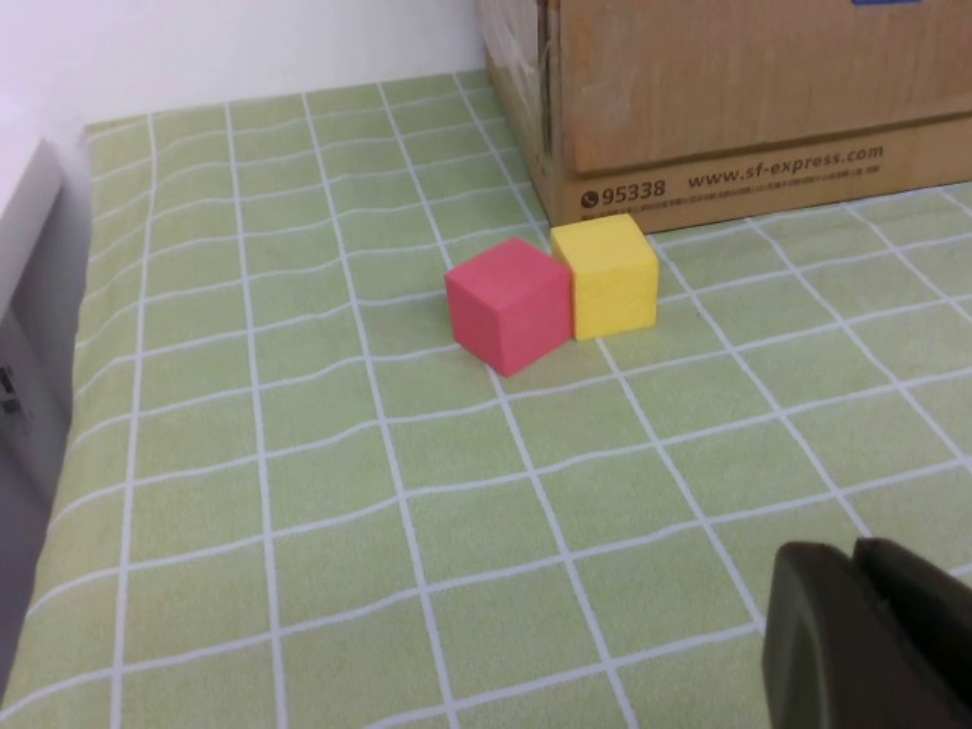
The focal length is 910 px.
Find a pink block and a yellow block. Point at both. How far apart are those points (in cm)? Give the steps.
Pink block: at (511, 304), depth: about 37.3 cm
Yellow block: at (612, 261), depth: about 38.9 cm
Difference across the image: about 4.8 cm
Depth difference = 38.9 - 37.3 = 1.6 cm
Straight-line distance = sqrt(difference across the image^2 + depth difference^2) = sqrt(4.8^2 + 1.6^2) = 5.1 cm
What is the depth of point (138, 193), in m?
0.550
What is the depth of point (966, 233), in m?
0.452
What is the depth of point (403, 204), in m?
0.514
